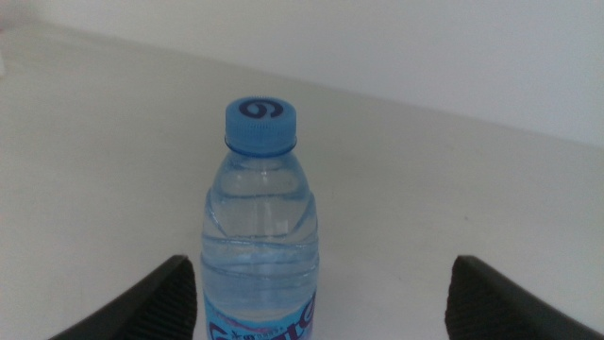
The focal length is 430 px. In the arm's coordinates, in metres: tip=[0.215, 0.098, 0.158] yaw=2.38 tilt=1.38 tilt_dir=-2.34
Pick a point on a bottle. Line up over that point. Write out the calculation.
Bottle: at (262, 235)
Going straight down, the gripper lands: below the picture
Offset right in the picture ≈ -0.023 m
Offset up in the picture ≈ 0.064 m
Picture right, in the arm's axes = (cos(yaw), sin(yaw)) = (cos(2.38), sin(2.38)) = (-0.724, 0.690)
Picture up, in the arm's axes = (-sin(yaw), cos(yaw)) = (-0.690, -0.724)
Move = offset right · picture right + offset up · picture up = -0.023 · (-0.724, 0.690) + 0.064 · (-0.690, -0.724) = (-0.028, -0.062) m
Target = tip + move = (0.215, 0.098) + (-0.028, -0.062) = (0.187, 0.036) m
Length of the move = √((-0.028)² + (-0.062)²) = 0.068 m
Lined up to begin with (within 0.02 m)? 0.068 ≥ 0.02, so no
